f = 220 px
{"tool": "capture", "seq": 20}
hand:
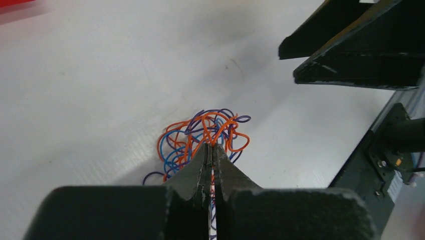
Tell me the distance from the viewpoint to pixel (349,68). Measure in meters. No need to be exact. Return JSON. {"answer_m": 0.17}
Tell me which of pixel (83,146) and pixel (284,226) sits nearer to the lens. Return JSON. {"answer": "pixel (284,226)"}
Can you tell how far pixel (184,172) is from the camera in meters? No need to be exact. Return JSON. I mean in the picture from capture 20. {"answer_m": 0.09}
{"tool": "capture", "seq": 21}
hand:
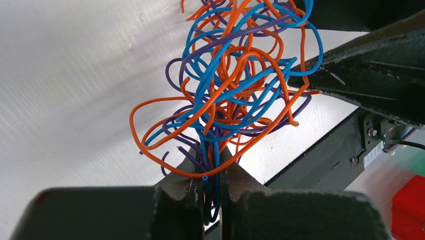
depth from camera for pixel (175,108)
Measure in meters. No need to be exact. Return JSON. {"answer_m": 0.21}
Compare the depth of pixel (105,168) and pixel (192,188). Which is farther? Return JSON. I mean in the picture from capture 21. {"answer": "pixel (105,168)"}
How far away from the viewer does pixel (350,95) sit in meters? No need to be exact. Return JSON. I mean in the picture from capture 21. {"answer_m": 0.13}
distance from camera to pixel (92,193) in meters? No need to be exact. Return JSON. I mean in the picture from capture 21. {"answer_m": 0.04}
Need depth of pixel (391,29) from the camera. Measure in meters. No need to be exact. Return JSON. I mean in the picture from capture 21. {"answer_m": 0.10}
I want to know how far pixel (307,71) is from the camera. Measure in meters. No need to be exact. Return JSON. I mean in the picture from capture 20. {"answer_m": 0.17}
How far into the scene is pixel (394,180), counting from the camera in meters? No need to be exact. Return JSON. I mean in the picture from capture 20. {"answer_m": 0.41}
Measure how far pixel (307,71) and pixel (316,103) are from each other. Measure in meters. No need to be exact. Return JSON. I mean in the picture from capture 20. {"answer_m": 0.21}
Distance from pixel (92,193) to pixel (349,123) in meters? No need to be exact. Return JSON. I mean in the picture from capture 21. {"answer_m": 0.38}
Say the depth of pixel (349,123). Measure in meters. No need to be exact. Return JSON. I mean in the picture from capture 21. {"answer_m": 0.34}
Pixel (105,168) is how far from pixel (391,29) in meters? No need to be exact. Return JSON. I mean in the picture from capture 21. {"answer_m": 0.22}
